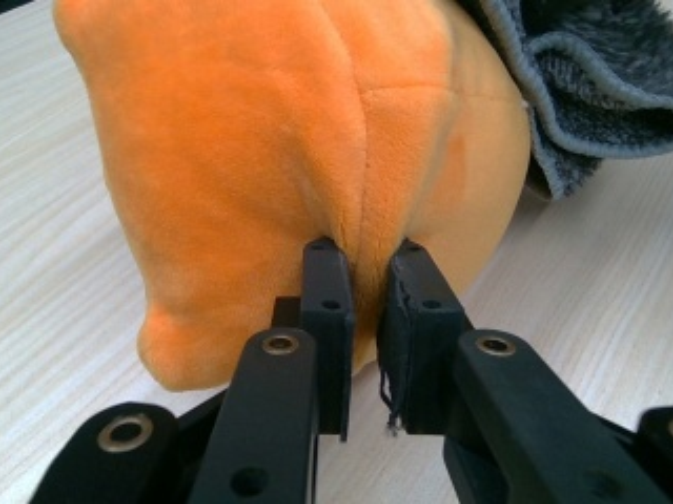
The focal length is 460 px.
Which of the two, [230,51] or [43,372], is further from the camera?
[43,372]

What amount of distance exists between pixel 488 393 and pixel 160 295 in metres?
0.08

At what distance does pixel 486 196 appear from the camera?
0.383ft

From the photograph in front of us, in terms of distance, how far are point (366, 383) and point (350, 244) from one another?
84 mm

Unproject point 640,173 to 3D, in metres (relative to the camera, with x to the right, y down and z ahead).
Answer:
(0.149, -0.039, 0.227)

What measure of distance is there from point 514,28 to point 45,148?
0.795 feet

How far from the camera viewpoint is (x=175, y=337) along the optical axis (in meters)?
0.11

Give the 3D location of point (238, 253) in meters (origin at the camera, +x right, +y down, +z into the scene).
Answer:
(-0.023, 0.000, 0.104)

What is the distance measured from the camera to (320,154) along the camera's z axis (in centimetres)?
9.4

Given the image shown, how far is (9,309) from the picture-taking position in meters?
0.18

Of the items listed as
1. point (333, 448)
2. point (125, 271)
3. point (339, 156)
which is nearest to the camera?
point (339, 156)

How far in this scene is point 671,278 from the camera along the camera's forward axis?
0.620ft

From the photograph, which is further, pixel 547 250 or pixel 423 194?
pixel 547 250

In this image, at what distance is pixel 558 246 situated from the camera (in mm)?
200

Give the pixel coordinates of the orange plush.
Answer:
(276, 135)

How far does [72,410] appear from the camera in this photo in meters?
0.16

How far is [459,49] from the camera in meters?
0.11

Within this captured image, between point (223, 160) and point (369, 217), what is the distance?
1.30 inches
